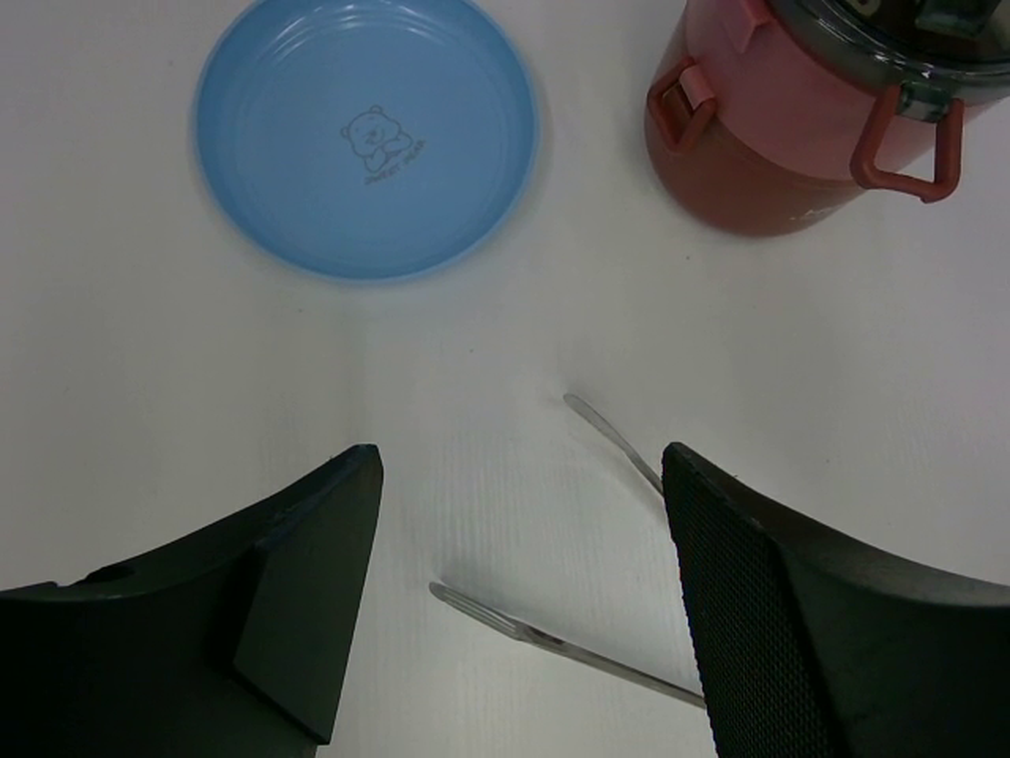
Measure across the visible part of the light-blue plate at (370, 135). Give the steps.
Real span ~ 20.0 cm
Edges: (196, 139), (537, 139)
Span in the image = 537 - 196 = 341 px
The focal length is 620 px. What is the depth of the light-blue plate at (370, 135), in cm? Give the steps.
Distance = focal length * real span / span in the image = 620 * 20.0 / 341 = 36.4 cm
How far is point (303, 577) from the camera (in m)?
0.10
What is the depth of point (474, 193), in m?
0.38
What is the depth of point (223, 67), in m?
0.36
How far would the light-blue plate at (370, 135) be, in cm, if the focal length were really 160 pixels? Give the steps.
Distance = focal length * real span / span in the image = 160 * 20.0 / 341 = 9.4 cm
